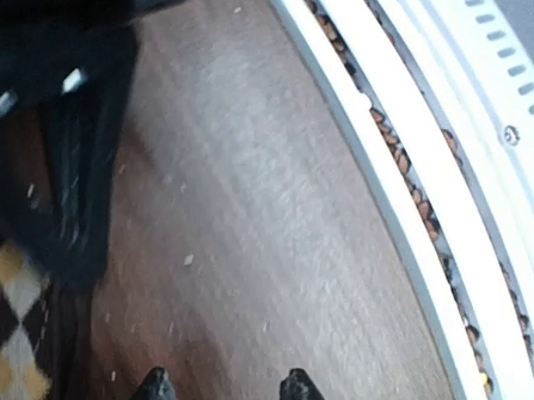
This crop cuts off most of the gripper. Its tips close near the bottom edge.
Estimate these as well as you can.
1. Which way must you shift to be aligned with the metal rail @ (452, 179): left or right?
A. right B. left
A.
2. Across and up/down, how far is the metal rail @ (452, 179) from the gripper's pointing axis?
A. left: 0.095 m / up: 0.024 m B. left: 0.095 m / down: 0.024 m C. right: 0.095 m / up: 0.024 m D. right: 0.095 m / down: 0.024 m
C.
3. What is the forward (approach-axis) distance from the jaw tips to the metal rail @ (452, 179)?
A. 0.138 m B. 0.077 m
B.
